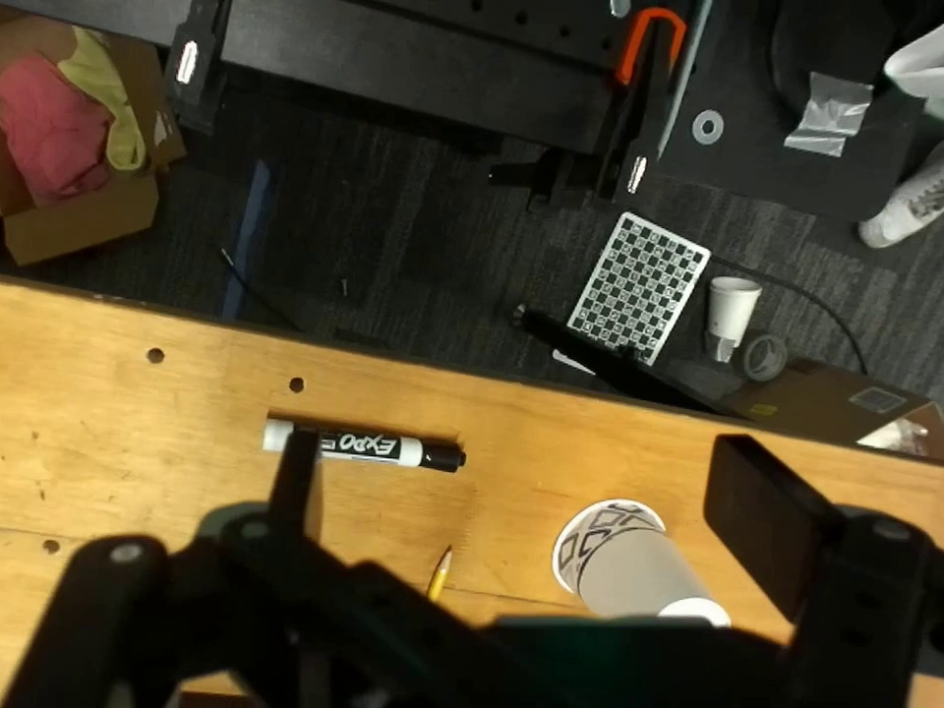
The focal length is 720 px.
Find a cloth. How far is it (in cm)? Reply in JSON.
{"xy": [52, 121], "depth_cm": 104.6}
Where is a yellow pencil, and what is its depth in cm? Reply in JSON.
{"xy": [445, 559], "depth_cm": 45.8}
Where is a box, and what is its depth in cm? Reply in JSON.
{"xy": [822, 401], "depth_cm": 126.1}
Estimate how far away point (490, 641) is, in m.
0.083
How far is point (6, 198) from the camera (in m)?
1.007
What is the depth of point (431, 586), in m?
0.461
